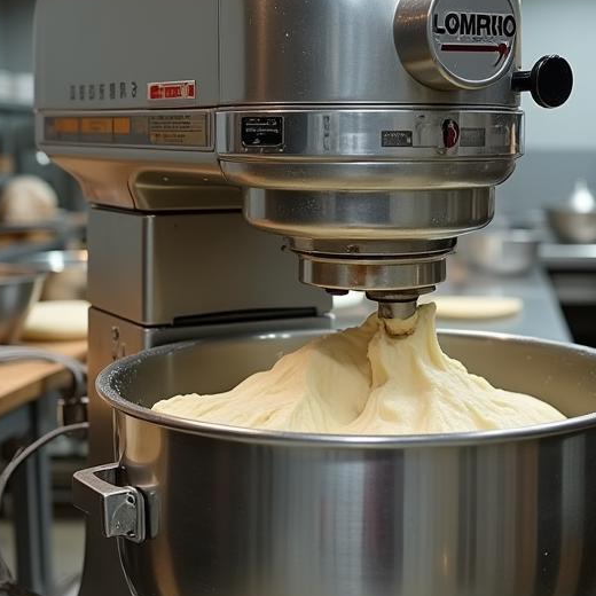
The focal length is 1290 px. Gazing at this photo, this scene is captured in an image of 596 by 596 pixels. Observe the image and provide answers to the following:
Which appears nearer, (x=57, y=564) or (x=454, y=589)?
(x=454, y=589)

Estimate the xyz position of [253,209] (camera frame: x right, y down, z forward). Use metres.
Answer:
(-0.03, -0.07, 1.01)

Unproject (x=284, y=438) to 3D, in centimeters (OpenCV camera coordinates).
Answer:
(-1, 9, 81)

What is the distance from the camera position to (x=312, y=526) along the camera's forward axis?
0.83 meters

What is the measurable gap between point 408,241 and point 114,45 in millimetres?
313

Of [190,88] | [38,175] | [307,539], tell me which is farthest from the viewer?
[38,175]

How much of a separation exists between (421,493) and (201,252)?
456mm

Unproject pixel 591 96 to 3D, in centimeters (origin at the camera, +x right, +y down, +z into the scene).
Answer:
(174, -119, 761)

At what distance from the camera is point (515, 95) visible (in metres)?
0.98

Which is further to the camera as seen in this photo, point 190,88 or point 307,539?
point 190,88

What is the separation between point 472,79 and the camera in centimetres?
90

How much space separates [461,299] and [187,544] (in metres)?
2.86

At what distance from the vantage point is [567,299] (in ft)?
20.5

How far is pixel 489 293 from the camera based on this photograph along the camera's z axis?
4213 mm

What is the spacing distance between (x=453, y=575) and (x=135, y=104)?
48 cm

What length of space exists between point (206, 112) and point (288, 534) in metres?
0.33

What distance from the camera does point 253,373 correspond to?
4.05 feet

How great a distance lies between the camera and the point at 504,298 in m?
3.91

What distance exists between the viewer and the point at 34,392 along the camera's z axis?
2.44 m

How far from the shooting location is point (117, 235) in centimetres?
121

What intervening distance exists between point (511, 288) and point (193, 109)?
11.7 ft

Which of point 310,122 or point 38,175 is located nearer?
point 310,122

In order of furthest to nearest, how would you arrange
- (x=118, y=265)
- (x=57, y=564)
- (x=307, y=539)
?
(x=57, y=564)
(x=118, y=265)
(x=307, y=539)
